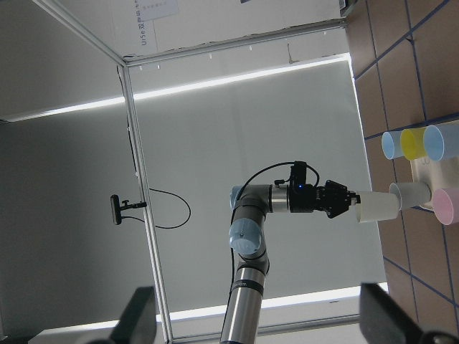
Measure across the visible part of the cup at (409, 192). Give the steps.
True size ≈ 6.5 cm
Edge pixels: (409, 183), (410, 207)
Size in the image = √((410 − 409)² + (207 − 183)²) = 24 px
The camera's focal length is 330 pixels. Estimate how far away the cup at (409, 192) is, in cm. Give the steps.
Distance from the camera = focal length × true size ÷ size in the image = 330 × 6.5 ÷ 24 = 89.4 cm
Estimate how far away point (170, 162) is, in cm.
260.5
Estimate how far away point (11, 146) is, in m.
2.703
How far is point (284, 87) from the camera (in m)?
2.510
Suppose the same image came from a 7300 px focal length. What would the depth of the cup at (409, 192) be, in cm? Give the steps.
Distance from the camera = focal length × true size ÷ size in the image = 7300 × 6.5 ÷ 24 = 1977.1 cm
